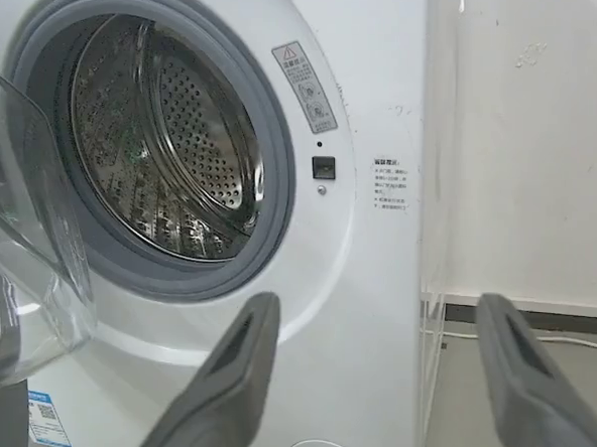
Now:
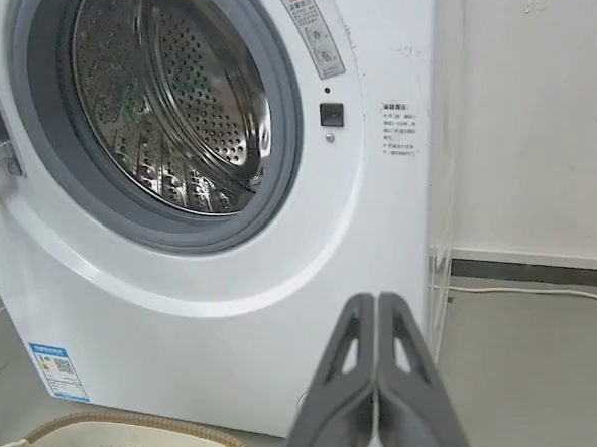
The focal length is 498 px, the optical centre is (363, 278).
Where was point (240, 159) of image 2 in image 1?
[235, 203]
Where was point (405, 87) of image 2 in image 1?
[396, 143]
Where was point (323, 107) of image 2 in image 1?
[315, 160]
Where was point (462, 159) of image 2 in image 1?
[456, 206]
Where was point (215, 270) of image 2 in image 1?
[205, 317]
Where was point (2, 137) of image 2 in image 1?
[1, 178]
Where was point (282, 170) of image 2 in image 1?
[274, 221]
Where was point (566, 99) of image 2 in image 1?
[558, 149]
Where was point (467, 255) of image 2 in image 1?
[461, 300]
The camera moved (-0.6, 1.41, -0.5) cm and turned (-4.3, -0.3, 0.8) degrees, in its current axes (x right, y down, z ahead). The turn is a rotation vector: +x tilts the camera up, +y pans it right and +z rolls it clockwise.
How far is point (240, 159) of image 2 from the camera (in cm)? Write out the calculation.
Match in image 1: (235, 203)
Lens distortion: small
With the camera's turn undone = (235, 203) rotated by (4.3, 0.3, -0.8) degrees = (235, 166)
Disparity in y = 166 − 159 = 7 px, too small to triangulate
Depth ≈ 92.6 cm
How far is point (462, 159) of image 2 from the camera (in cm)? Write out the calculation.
Match in image 1: (456, 206)
Lens distortion: small
With the camera's turn undone = (456, 206) rotated by (4.3, 0.3, -0.8) degrees = (459, 166)
Disparity in y = 166 − 159 = 7 px, too small to triangulate
Depth ≈ 98.0 cm
